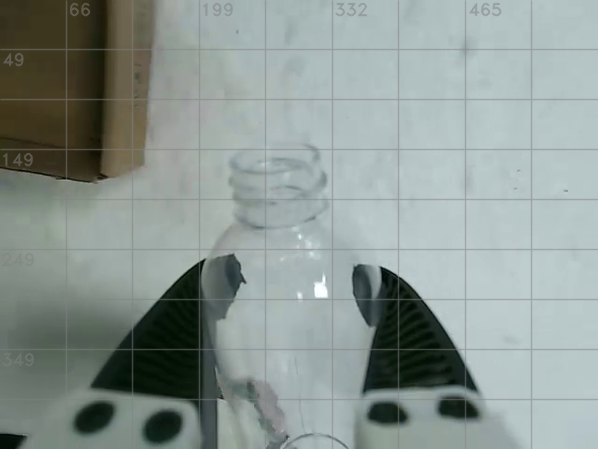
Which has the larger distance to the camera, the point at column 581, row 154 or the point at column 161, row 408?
point at column 581, row 154
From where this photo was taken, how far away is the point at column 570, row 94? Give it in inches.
9.6
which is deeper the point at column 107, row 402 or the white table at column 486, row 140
white table at column 486, row 140
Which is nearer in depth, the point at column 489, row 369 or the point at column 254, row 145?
point at column 254, row 145
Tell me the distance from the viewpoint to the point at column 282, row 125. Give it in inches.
9.4
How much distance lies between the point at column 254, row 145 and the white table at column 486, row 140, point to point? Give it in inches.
5.3
